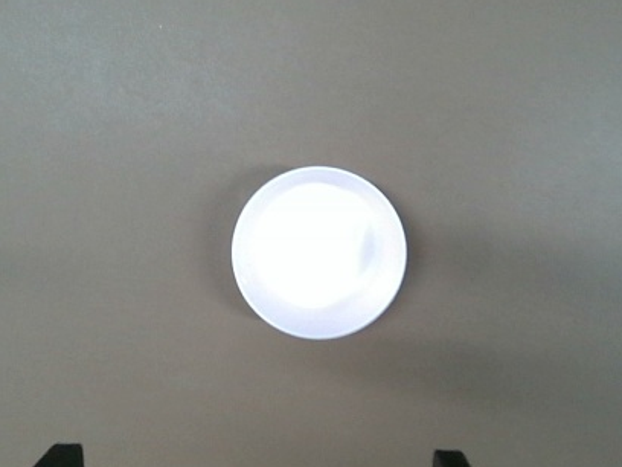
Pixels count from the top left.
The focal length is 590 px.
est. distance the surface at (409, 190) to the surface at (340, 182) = 5.4 cm
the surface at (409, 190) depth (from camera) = 44.8 cm
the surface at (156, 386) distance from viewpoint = 46.5 cm
